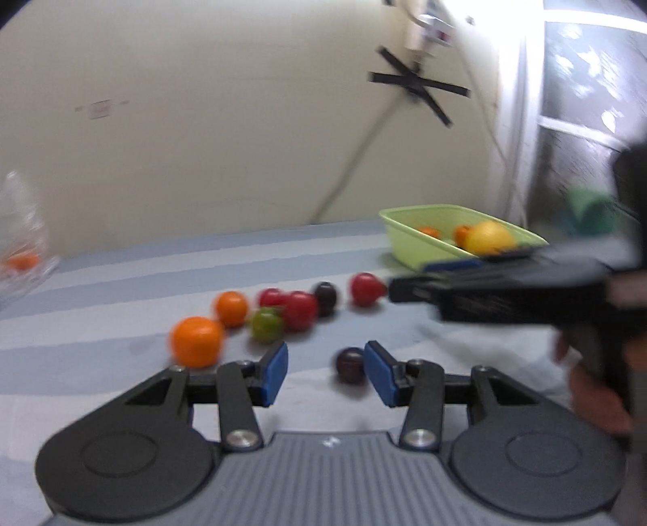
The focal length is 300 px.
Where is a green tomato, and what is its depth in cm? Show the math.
Location: (266, 324)
Endpoints: (266, 307), (266, 342)
Span in the image = 342 - 307 = 35 px
Actual span: about 2.5 cm
Depth = focal length * actual span / span in the image = 300 * 2.5 / 35 = 21.4 cm
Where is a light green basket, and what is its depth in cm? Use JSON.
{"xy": [416, 249], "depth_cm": 30.5}
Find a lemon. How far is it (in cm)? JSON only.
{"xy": [488, 238], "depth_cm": 30.1}
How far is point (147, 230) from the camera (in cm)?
38.4
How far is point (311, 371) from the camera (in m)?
0.19
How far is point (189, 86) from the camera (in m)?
0.32
